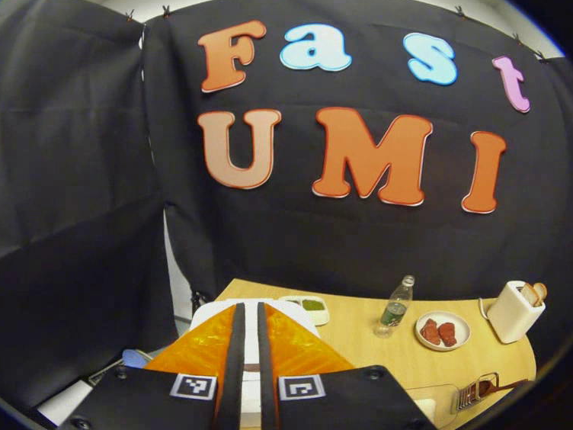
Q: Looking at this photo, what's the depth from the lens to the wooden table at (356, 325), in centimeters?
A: About 64.6 centimeters.
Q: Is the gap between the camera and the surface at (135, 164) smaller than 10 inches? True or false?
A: False.
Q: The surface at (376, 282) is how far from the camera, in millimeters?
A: About 799 millimeters.
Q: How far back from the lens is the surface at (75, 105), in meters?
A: About 0.470 meters.
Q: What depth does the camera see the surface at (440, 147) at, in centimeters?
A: About 60.6 centimeters.
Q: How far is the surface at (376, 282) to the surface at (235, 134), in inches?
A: About 30.7 inches.
